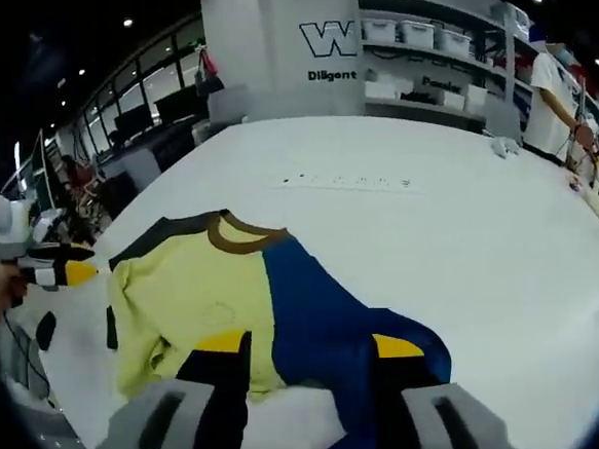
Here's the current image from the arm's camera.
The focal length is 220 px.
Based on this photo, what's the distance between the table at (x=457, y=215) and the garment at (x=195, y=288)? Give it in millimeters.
402 millimeters
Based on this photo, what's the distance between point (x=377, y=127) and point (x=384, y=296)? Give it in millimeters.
643 millimeters
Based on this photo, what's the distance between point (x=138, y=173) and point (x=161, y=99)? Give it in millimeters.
1847 millimeters
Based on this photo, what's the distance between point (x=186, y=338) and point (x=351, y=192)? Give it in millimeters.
322 millimeters
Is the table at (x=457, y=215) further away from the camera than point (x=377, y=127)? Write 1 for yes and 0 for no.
0
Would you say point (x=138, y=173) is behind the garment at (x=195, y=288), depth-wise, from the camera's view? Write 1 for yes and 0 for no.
1
